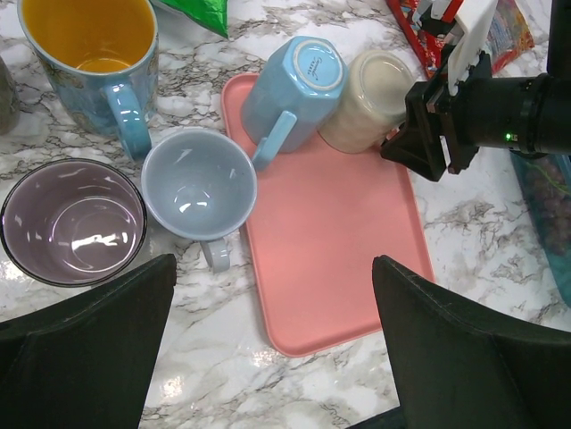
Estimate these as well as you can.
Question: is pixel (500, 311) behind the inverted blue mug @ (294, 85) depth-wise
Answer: Yes.

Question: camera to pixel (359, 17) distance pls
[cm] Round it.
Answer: 47

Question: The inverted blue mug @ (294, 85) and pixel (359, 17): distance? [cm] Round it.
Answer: 26

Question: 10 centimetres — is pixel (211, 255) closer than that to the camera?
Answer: No.

